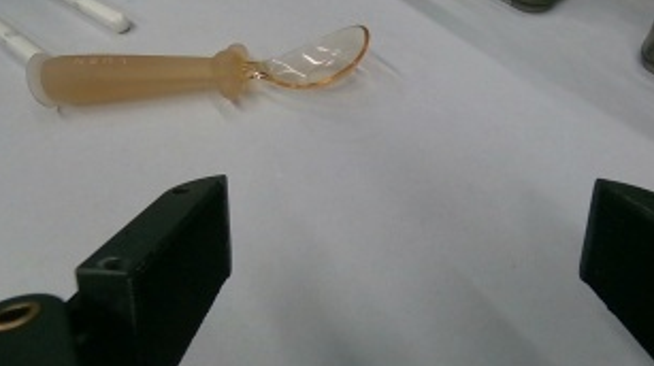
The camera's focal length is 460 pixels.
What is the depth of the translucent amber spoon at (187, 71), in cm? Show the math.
Physical size: about 12.8 cm
Edge pixels: (31, 85), (362, 56)
Size in pixels = sqrt((362 - 31)^2 + (85 - 56)^2) = 332 px
Distance = focal length * physical size / size in pixels = 460 * 12.8 / 332 = 17.7 cm
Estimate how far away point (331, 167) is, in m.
0.16
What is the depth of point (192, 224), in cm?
7.6
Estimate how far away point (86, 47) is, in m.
0.21
